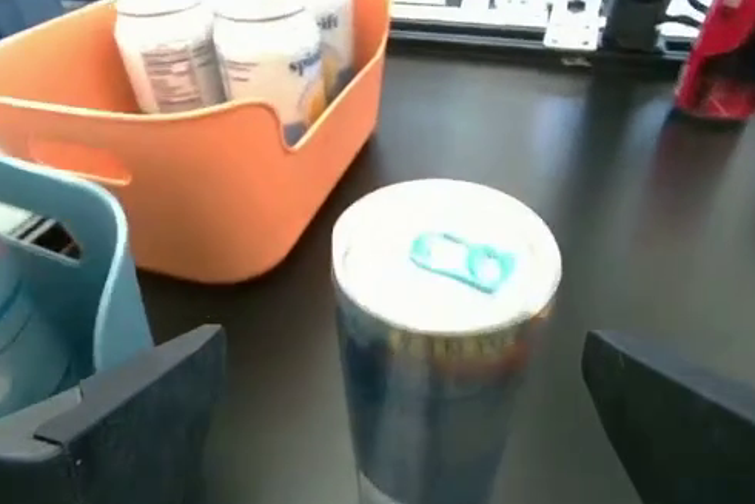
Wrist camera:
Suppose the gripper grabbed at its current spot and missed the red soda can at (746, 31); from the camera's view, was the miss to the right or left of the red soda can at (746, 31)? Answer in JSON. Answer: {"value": "left"}
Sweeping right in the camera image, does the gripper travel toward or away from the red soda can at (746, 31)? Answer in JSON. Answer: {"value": "toward"}
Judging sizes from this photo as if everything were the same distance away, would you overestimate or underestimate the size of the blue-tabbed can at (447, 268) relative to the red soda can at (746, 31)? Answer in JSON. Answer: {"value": "overestimate"}
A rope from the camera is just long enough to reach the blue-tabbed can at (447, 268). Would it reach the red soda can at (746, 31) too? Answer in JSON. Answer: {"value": "no"}
